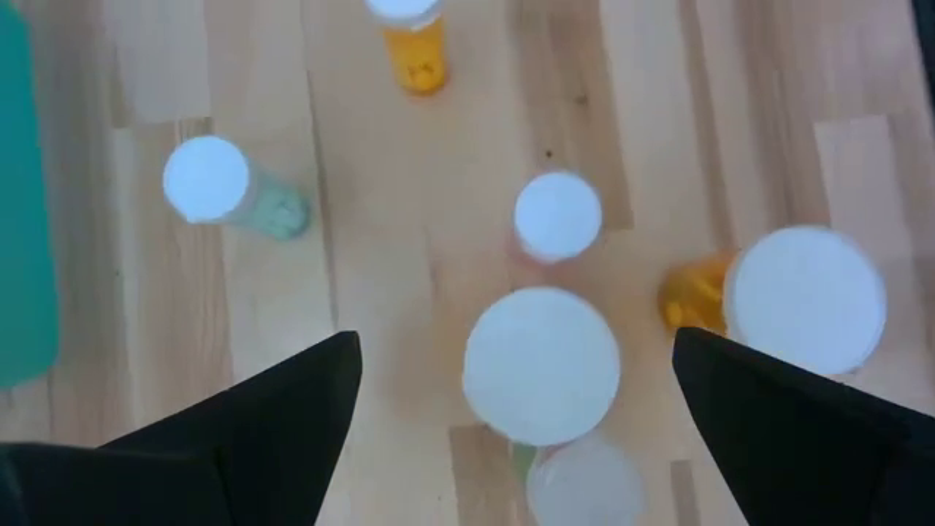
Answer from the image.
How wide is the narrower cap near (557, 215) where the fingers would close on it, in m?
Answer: ~0.03 metres.
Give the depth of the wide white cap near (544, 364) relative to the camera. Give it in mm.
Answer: ~134 millimetres.
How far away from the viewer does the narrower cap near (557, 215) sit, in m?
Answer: ~0.14 metres.
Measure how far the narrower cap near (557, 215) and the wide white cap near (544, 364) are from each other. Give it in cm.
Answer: ~4 centimetres.
